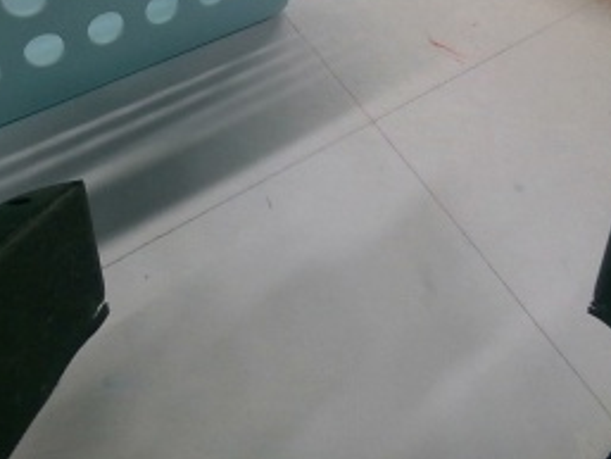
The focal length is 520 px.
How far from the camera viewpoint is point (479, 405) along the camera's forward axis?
12.5 centimetres

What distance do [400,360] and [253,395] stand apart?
3.7 cm

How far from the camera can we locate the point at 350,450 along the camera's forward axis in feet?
0.380

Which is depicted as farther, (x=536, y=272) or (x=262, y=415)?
(x=536, y=272)

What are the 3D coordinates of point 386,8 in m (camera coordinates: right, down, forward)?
(0.027, -0.074, 0.175)

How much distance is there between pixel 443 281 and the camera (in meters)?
0.138

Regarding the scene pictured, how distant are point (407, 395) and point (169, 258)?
2.65 inches

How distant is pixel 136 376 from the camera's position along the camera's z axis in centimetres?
11.5

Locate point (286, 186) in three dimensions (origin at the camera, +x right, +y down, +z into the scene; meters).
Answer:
(-0.005, -0.011, 0.141)

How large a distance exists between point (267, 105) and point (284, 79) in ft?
0.037

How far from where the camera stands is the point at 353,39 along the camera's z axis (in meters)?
0.167

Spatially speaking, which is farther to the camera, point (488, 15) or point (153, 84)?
point (488, 15)

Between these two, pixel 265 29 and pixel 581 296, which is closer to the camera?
pixel 581 296

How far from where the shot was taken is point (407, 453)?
0.386ft

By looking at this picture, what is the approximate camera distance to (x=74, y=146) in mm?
136

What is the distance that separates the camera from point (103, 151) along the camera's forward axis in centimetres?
13.6

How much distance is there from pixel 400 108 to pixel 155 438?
114 millimetres

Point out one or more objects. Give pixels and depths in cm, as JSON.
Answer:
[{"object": "basket wall", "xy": [51, 22], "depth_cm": 11.5}]
